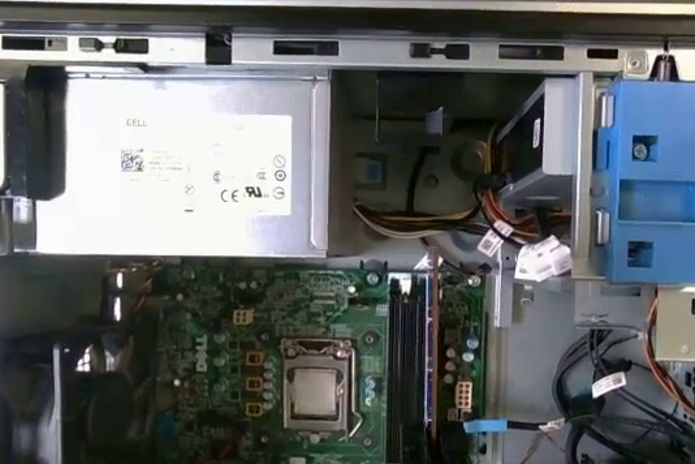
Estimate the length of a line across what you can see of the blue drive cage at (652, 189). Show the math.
Physical size ≈ 8.2 cm
Edge pixels: (649, 281), (657, 81)
Size in pixels = √((657 − 649)² + (281 − 81)²) = 200 px
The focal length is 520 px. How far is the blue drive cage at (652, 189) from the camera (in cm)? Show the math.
Distance from the camera = focal length × physical size / size in pixels = 520 × 8.2 / 200 = 21.3 cm
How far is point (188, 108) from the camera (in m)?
0.221
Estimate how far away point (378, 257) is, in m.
0.376
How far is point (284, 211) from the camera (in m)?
0.223
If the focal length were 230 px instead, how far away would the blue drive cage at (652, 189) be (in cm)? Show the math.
Distance from the camera = focal length × physical size / size in pixels = 230 × 8.2 / 200 = 9.4 cm
